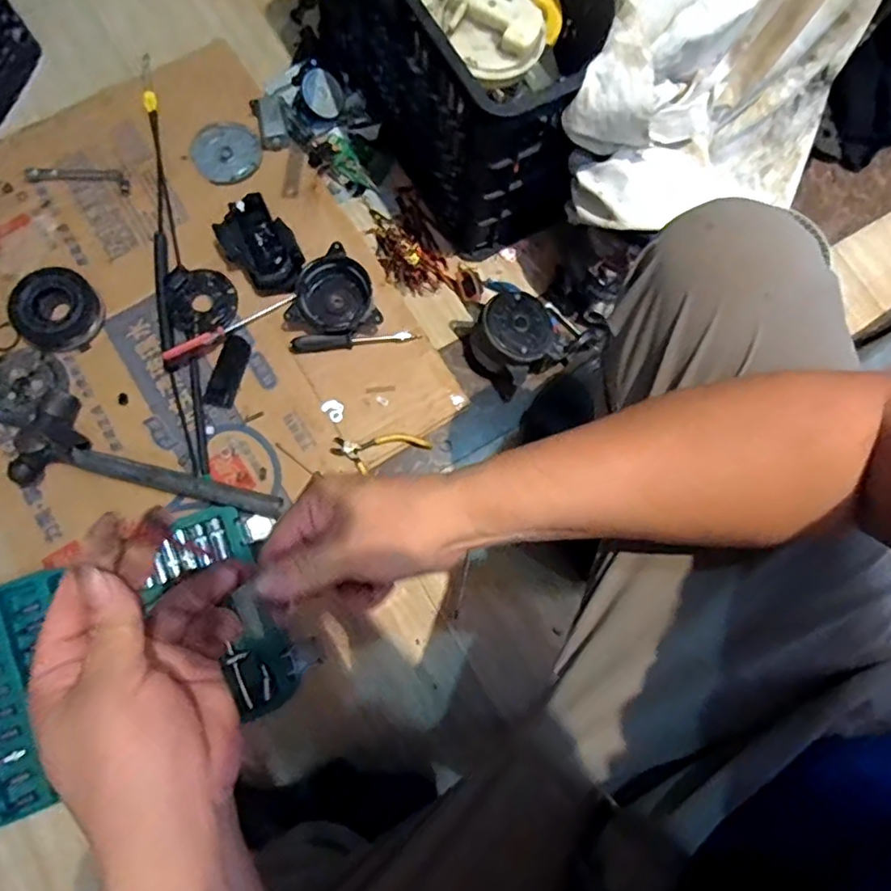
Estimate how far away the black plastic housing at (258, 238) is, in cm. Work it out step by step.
Edges: (228, 208), (295, 286)
Physical size ≈ 13.9 cm
Size in the image = √((295 - 228)² + (286 - 208)²) = 103 px
Focal length ≈ 570 px
Depth = focal length · physical size / size in the image = 570 · 13.9 / 103 = 76.9 cm
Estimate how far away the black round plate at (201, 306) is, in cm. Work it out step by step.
Edges: (166, 302), (238, 302)
Physical size ≈ 9.8 cm
Size in the image = 238 - 166 = 72 px
Depth = focal length · physical size / size in the image = 570 · 9.8 / 72 = 77.6 cm
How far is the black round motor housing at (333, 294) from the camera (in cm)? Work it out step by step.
Edges: (284, 314), (381, 314)
Physical size ≈ 12.9 cm
Size in the image = 381 - 284 = 97 px
Depth = focal length · physical size / size in the image = 570 · 12.9 / 97 = 75.8 cm
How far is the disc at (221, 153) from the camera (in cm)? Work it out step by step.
Edges: (189, 153), (262, 153)
Physical size ≈ 10.7 cm
Size in the image = 262 - 189 = 73 px
Depth = focal length · physical size / size in the image = 570 · 10.7 / 73 = 83.5 cm
